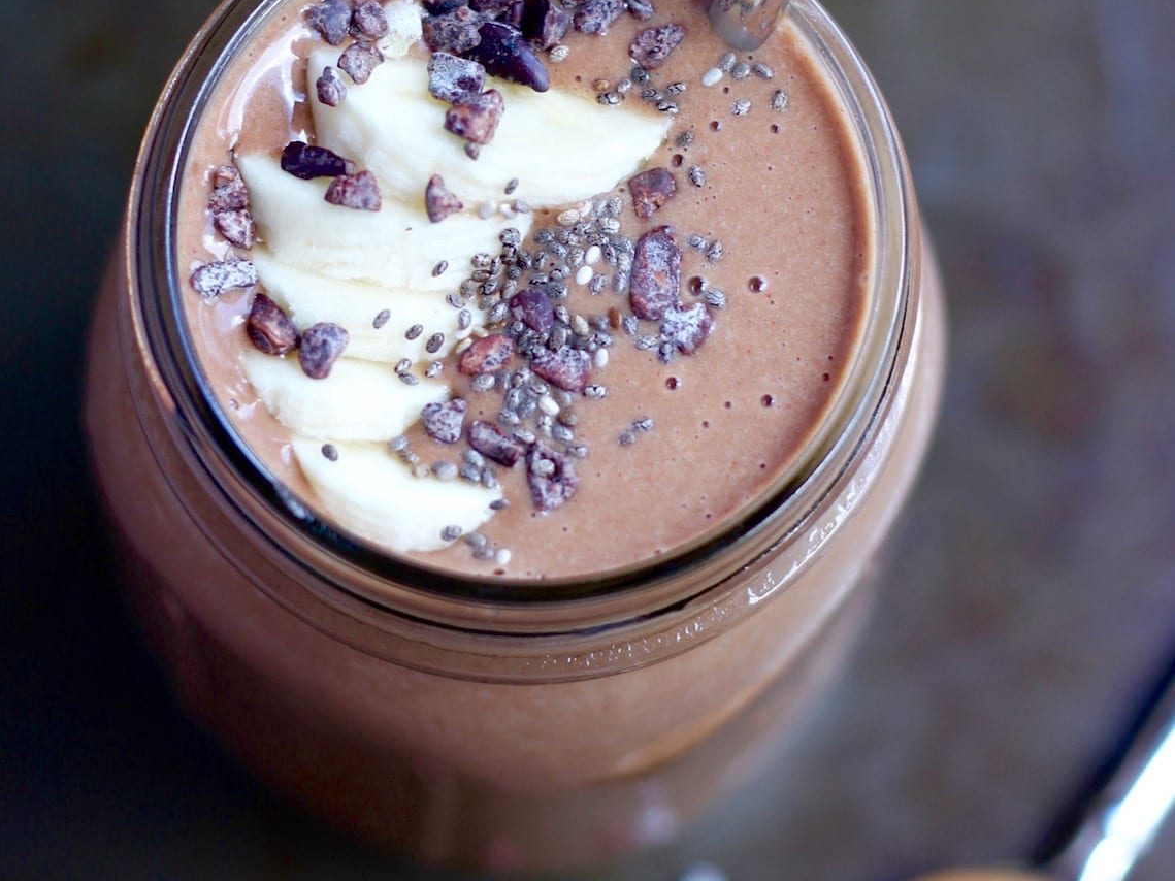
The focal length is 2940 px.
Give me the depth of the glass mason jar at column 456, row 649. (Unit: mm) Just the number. 290
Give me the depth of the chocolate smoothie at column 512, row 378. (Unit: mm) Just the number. 289
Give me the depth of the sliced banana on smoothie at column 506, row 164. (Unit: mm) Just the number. 290
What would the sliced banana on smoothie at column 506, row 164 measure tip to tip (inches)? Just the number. 1.3
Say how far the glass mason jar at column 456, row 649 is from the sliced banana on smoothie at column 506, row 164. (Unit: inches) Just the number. 1.9
